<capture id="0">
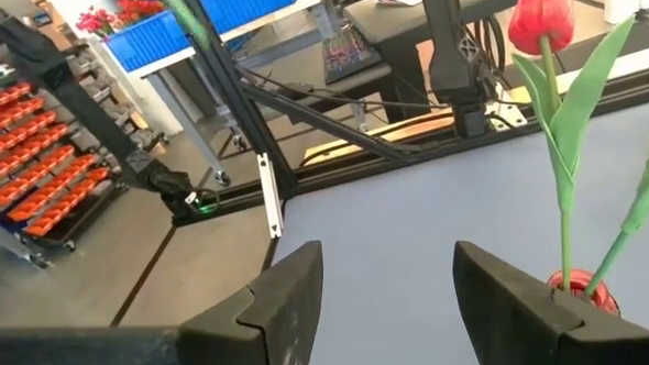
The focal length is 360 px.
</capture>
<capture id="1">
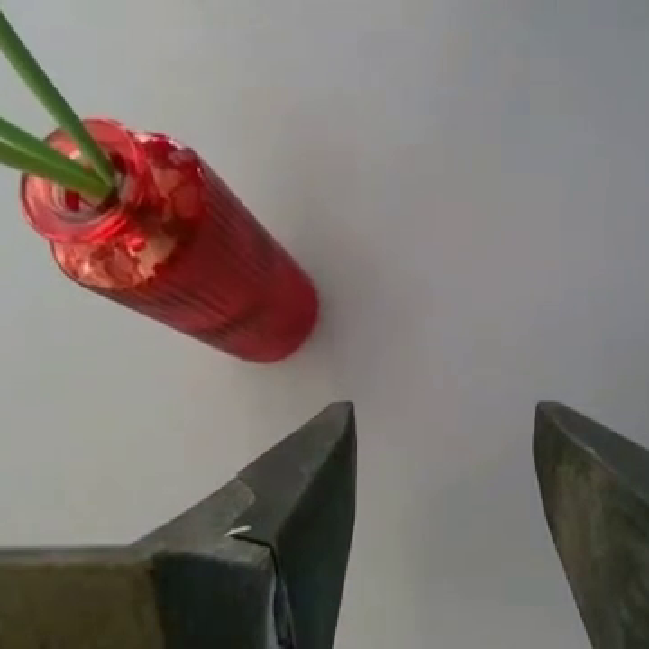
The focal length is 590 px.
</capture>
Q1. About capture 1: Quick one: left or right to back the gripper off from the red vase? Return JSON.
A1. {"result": "right"}

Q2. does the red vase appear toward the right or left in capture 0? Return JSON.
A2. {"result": "right"}

